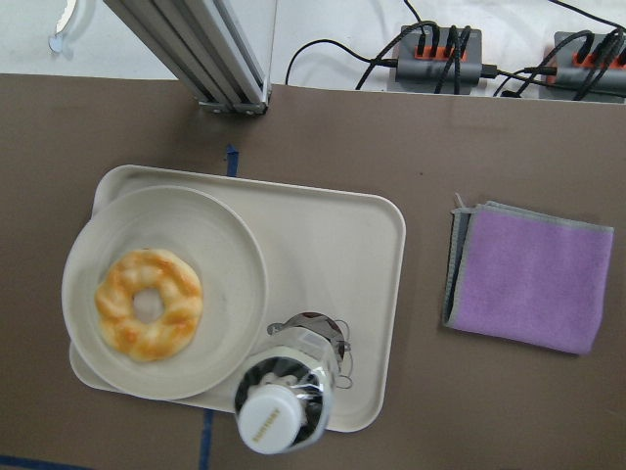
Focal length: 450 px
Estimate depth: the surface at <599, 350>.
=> 41 centimeters.
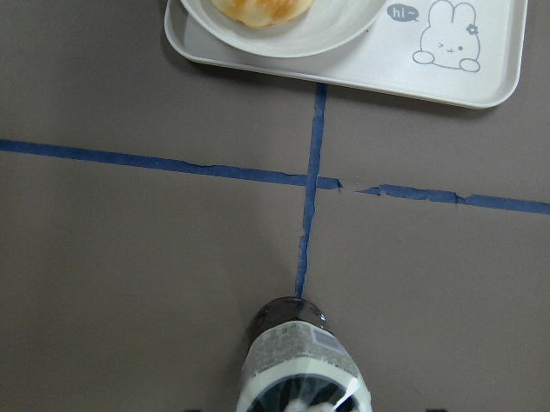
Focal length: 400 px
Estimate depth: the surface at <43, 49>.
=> 36 centimeters.
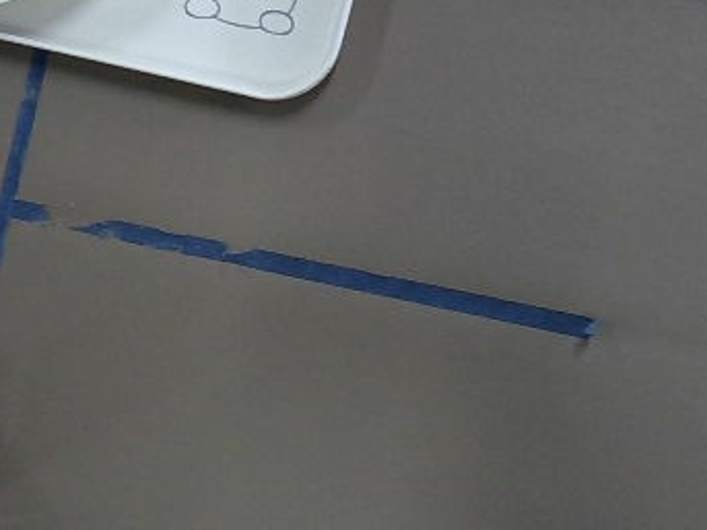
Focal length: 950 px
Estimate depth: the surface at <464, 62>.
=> 46 centimeters.
